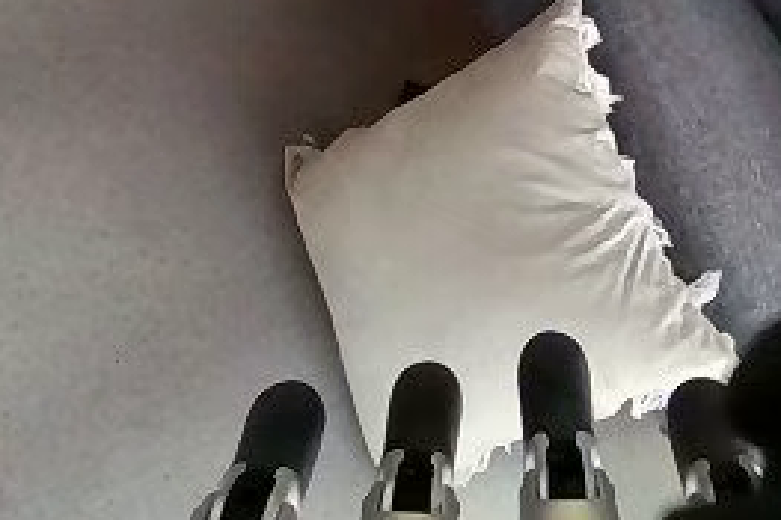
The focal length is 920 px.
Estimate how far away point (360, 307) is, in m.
0.99
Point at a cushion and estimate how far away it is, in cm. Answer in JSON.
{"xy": [476, 224], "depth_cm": 91.6}
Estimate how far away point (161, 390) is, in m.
0.88
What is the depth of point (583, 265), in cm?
89.0
